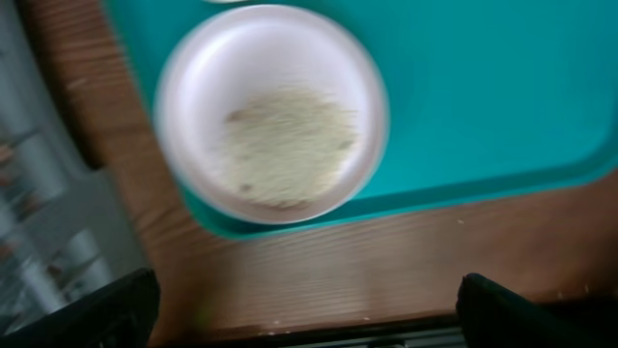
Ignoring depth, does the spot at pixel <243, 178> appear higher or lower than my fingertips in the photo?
The spot at pixel <243, 178> is higher in the photo.
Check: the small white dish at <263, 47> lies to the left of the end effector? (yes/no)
yes
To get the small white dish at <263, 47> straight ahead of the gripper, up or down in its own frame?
You'd move up.
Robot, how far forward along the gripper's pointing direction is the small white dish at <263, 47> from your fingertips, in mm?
190mm ahead.
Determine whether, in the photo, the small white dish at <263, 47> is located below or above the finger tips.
In the photo, the small white dish at <263, 47> is above the finger tips.
